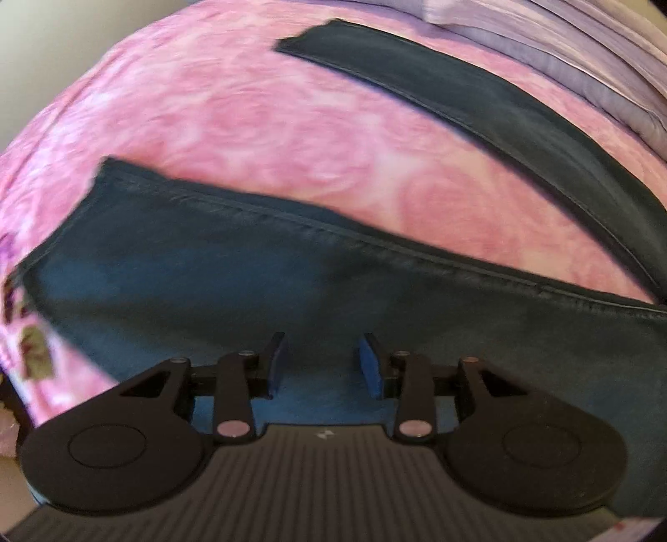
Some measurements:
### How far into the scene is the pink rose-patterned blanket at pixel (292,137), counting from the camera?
That's 11.2 inches.

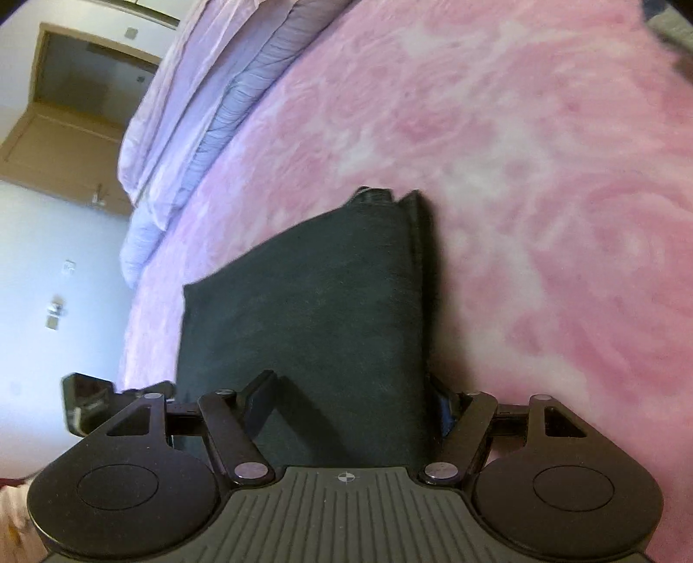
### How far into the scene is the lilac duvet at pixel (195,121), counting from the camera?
That's 21.6 inches.

